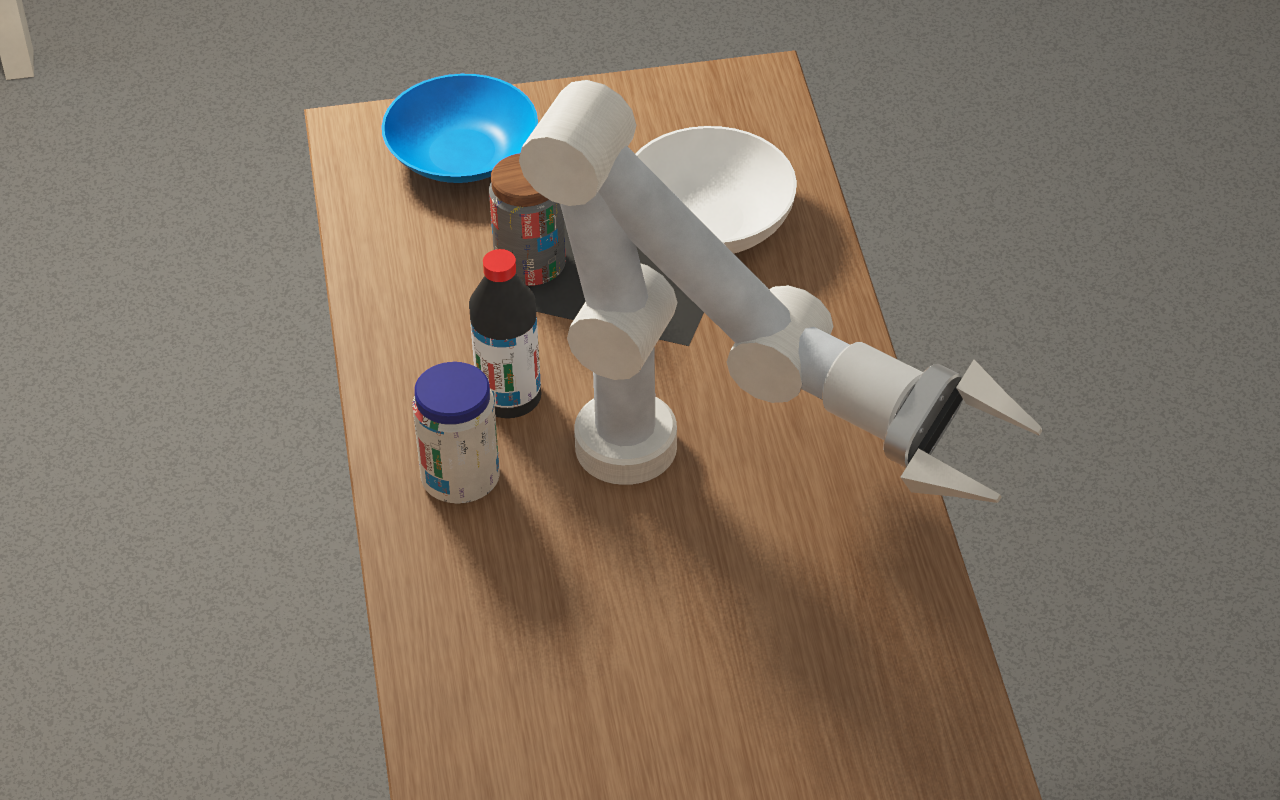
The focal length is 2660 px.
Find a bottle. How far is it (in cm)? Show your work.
Pixel: (506, 336)
Edges: (471, 335), (537, 331)
Size in the image = sqrt((537 - 471)^2 + (335 - 331)^2) = 66 px
Physical size: about 6.1 cm
Distance = focal length * physical size / size in the image = 2660 * 6.1 / 66 = 245.8 cm
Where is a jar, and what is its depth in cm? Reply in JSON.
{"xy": [526, 224], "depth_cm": 259.7}
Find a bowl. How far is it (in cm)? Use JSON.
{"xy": [725, 180], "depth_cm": 275.6}
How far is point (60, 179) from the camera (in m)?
4.106
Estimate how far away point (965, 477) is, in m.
2.304
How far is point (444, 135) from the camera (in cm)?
281.9
